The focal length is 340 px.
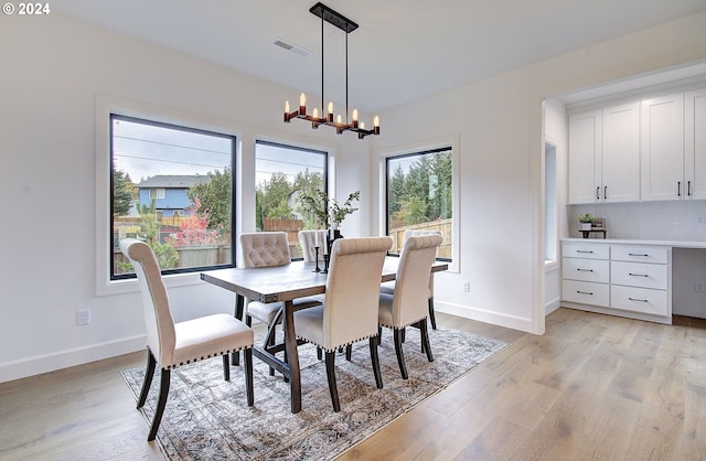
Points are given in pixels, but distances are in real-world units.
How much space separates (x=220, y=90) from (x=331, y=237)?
6.73 feet

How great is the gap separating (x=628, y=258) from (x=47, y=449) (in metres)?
5.38

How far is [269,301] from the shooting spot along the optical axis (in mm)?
1891

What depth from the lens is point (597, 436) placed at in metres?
1.83

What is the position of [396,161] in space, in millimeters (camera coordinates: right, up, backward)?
(653, 1033, -5055)

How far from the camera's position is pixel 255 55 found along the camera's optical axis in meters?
3.34

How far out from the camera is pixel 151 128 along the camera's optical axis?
3.28 metres

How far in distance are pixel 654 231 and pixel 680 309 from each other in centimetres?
98

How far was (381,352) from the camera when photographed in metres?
3.01

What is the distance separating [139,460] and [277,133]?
3.29m

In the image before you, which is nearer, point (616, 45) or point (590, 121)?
point (616, 45)

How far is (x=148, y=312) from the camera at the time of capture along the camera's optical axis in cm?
194

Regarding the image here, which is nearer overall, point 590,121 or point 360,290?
point 360,290

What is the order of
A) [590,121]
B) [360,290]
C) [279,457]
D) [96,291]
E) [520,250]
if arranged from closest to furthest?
1. [279,457]
2. [360,290]
3. [96,291]
4. [520,250]
5. [590,121]

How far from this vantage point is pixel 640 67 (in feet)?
9.43

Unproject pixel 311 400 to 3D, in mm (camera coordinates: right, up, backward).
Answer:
(-268, -1103, -2184)

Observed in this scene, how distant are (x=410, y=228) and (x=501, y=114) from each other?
6.16 feet

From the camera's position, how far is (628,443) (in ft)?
5.79

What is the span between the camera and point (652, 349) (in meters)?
3.06

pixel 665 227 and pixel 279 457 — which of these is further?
pixel 665 227

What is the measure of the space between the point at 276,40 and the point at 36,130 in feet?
6.63

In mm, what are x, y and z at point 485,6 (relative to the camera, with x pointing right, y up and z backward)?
(1007, 1700, -2555)

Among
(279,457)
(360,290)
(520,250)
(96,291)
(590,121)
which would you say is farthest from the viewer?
(590,121)
